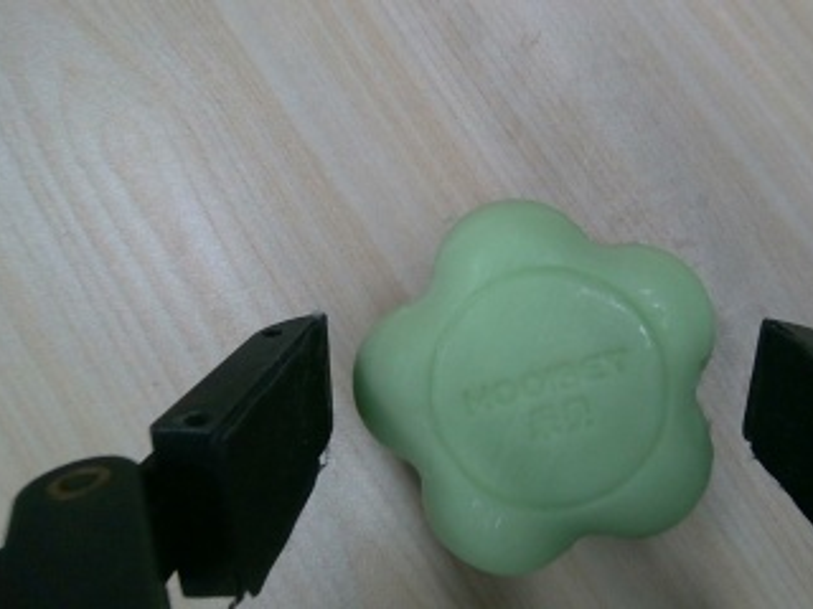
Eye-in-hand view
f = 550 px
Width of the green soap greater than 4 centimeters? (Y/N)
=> Y
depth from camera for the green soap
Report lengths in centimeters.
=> about 8.9 centimeters
